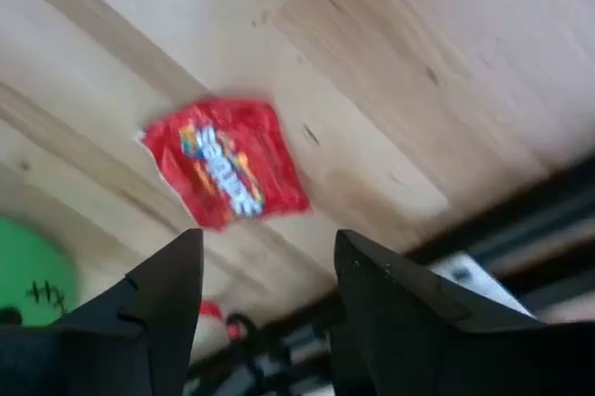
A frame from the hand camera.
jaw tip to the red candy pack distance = 9.8 cm
